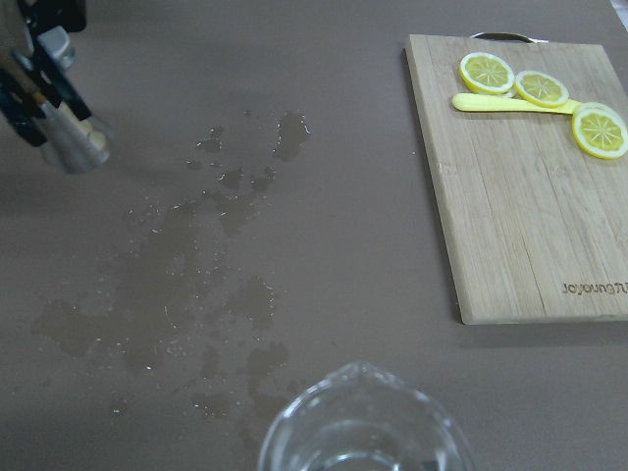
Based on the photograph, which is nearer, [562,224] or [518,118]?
[562,224]

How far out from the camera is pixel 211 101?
0.453m

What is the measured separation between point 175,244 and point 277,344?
0.119m

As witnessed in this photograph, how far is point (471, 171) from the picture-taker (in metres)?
0.424

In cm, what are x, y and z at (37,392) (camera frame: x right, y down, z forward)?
(-19.2, 10.9, 31.3)

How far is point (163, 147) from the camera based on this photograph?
420mm

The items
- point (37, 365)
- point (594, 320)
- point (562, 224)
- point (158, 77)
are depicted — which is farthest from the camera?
point (158, 77)

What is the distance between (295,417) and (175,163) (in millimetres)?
243

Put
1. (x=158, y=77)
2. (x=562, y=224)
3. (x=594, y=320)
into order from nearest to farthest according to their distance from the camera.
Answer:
(x=594, y=320)
(x=562, y=224)
(x=158, y=77)

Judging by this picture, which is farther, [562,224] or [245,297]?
[562,224]

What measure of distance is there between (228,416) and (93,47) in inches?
15.46

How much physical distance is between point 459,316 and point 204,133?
0.284 meters

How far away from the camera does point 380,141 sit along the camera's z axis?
1.482 ft

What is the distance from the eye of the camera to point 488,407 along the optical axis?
0.341 meters

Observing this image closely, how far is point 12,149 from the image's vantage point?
401 millimetres

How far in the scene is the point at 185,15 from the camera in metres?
0.508

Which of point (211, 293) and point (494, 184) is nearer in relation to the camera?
point (211, 293)

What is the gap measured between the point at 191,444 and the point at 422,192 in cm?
28.6

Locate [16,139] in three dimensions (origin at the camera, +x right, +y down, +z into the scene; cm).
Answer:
(-26.8, -8.5, 40.6)

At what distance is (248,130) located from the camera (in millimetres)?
440

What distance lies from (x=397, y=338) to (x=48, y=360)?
258 mm

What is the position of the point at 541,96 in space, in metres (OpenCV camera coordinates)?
(0.232, -0.141, 0.466)

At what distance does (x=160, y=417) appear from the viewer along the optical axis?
314 millimetres
